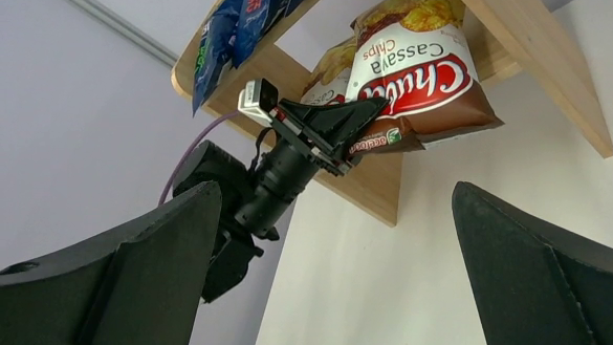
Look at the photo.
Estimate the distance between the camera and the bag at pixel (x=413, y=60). Approximately 16.6 inches
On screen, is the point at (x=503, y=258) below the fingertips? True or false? True
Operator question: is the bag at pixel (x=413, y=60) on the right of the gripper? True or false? True
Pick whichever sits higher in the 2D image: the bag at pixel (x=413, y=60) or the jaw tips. The bag at pixel (x=413, y=60)
